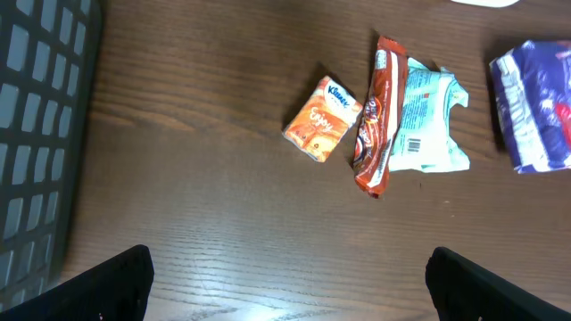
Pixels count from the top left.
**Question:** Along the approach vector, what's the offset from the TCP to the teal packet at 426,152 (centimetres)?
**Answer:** 19.8 cm.

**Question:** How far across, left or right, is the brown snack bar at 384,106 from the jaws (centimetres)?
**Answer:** Right 9.9 cm.

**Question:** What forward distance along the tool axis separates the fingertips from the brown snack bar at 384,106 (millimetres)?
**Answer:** 221 mm.

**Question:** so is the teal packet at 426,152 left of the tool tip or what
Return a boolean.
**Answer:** False

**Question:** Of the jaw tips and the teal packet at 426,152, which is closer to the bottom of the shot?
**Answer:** The jaw tips.

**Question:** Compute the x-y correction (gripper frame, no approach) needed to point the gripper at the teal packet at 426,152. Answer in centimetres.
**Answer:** Right 14.2 cm, then down 4.9 cm.

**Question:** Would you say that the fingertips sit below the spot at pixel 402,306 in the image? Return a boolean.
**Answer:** False.

